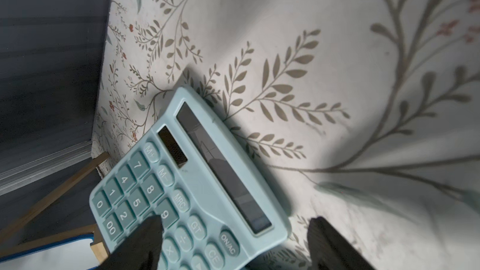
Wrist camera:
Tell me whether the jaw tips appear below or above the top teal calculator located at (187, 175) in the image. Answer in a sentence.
The jaw tips appear below the top teal calculator located at (187, 175) in the image.
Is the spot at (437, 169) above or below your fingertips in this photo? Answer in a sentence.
In the photo, the spot at (437, 169) is above the fingertips.
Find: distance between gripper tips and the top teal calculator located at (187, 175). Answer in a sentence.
It measures 6.9 centimetres.
